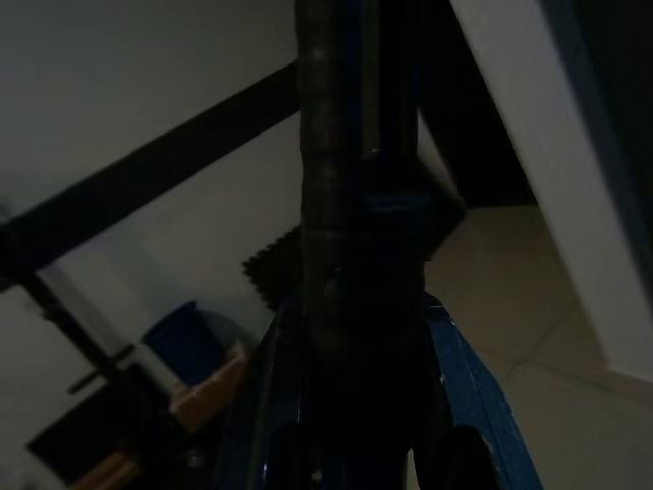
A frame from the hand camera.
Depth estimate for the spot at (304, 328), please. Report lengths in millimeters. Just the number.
74

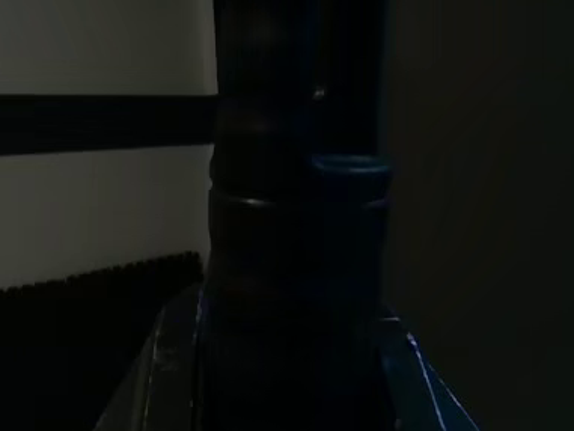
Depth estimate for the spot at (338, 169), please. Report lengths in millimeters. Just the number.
64

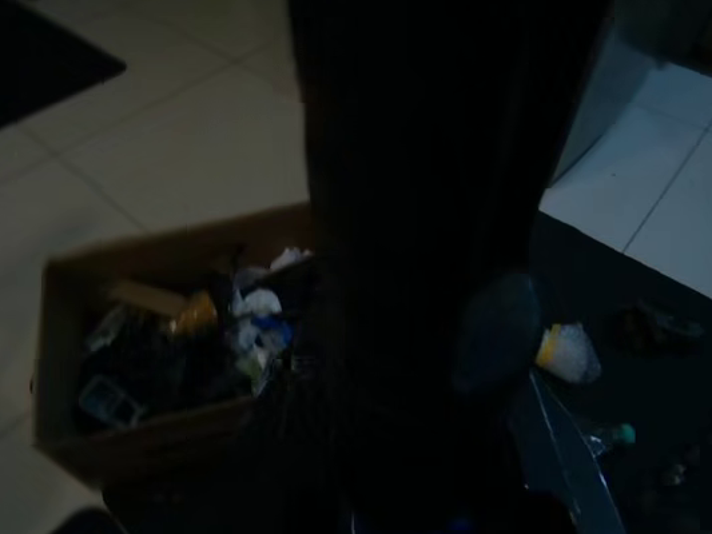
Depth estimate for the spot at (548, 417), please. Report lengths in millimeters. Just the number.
70

